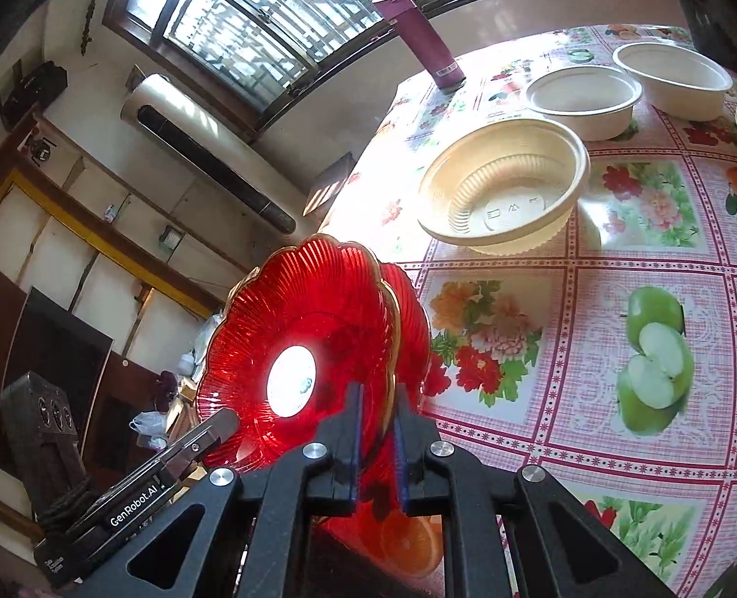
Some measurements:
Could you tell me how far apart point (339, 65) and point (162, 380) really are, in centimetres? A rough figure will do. about 204 centimetres
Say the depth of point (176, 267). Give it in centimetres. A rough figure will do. about 163 centimetres
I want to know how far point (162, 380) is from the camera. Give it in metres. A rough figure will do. about 1.55 metres
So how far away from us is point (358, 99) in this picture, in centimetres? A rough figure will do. about 129 centimetres
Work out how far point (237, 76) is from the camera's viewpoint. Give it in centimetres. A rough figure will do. about 140 centimetres
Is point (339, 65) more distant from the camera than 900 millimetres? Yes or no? yes
